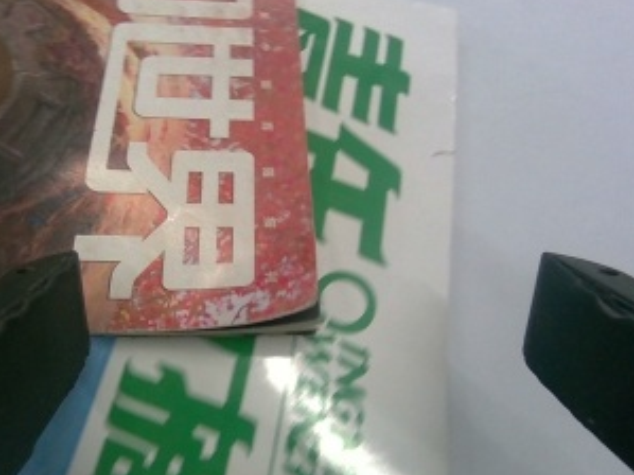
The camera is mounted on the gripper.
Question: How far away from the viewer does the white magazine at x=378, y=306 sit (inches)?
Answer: 4.2 in

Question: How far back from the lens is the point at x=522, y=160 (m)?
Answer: 0.164 m

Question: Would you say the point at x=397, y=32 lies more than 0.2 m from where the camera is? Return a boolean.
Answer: false

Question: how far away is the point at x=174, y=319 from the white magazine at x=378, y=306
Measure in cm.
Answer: 4.5 cm

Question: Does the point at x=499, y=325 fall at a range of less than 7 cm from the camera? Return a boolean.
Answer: false

